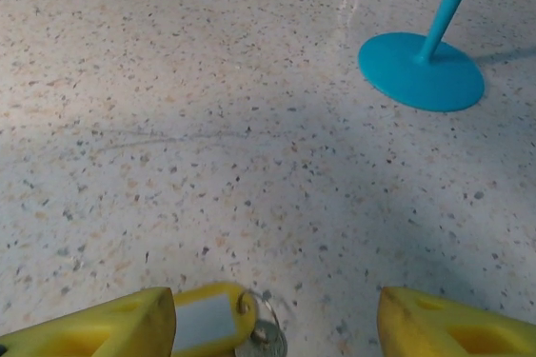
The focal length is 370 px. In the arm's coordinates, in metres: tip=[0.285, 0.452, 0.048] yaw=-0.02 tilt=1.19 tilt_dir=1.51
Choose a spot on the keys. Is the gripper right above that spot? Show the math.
Keys: pixel (262, 352)
Going straight down, the gripper lands at: (266, 346)
Error right in the picture ≈ -0.001 m
Error up in the picture ≈ -0.001 m
Picture right, in the arm's axes = (cos(yaw), sin(yaw)) = (cos(-0.02), sin(-0.02)) = (1.000, -0.020)
Picture up, in the arm's axes = (-sin(yaw), cos(yaw)) = (0.020, 1.000)
Move = error right × picture right + error up × picture up = -0.001 × (1.000, -0.020) + (-0.001) × (0.020, 1.000) = (-0.001, -0.001) m
Target = tip + move = (0.285, 0.452) + (-0.001, -0.001) = (0.284, 0.451) m
Length of the move = √((-0.001)² + (-0.001)²) = 0.001 m
Lined up (within 0.02 m)? 0.001 < 0.02, so yes
